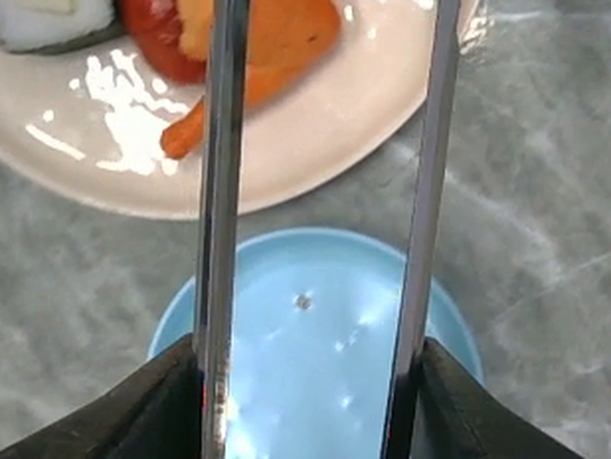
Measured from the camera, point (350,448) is 27.0 cm away.
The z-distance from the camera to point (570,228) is 26.5 cm.
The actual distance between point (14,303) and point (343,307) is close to 12.6 cm.
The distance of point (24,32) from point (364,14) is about 10.7 cm.
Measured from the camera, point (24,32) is 24.8 cm away.
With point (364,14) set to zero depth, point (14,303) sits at 4.4 cm.
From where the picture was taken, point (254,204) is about 26.3 cm away.
